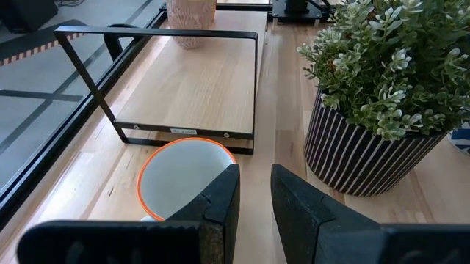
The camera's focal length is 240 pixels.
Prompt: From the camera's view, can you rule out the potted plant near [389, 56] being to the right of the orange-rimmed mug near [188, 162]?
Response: No.

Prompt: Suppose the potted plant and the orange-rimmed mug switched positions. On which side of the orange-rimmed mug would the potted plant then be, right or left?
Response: Left.

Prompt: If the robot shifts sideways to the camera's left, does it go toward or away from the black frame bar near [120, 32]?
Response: Toward.

